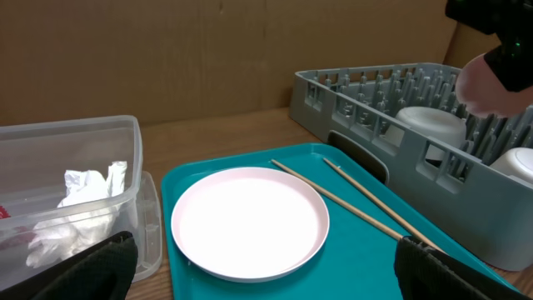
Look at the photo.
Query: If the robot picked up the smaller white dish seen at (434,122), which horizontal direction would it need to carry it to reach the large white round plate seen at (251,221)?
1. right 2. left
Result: 2.
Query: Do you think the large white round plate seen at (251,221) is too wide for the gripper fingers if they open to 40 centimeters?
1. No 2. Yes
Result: 1.
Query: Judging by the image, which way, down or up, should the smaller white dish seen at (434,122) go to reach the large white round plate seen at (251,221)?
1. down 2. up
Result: 1.
